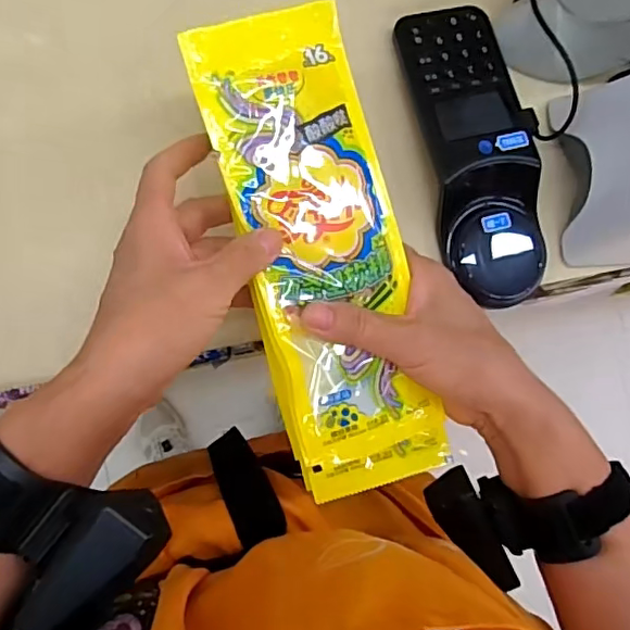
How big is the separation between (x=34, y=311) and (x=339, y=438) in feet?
0.794

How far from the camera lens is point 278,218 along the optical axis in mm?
326

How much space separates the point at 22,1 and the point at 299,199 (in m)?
0.256

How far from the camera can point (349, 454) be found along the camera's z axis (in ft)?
1.112

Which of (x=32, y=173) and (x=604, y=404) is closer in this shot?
(x=32, y=173)

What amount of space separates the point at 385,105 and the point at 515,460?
268 millimetres

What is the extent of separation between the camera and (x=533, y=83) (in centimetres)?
48.2

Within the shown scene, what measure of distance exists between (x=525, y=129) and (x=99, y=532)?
0.377 metres

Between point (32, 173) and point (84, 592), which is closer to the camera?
point (84, 592)

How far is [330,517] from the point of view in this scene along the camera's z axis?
39.1cm

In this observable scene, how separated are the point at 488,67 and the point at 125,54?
260 millimetres

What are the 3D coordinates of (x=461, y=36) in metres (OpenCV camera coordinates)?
(0.106, -0.204, 0.441)

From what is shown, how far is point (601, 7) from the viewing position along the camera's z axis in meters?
0.387

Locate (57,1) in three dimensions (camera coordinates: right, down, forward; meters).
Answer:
(-0.179, -0.217, 0.410)

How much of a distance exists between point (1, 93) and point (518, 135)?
35.7 centimetres

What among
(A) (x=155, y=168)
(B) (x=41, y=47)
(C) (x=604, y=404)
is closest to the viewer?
(A) (x=155, y=168)

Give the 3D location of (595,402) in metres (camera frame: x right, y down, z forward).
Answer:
(0.704, 0.218, 1.546)

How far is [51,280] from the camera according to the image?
16.80 inches

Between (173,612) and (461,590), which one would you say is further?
(173,612)

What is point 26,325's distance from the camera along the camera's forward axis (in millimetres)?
421

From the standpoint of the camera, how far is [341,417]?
33.1cm

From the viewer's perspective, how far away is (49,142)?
40.9 cm

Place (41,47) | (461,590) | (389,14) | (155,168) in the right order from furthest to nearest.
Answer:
(389,14)
(41,47)
(155,168)
(461,590)
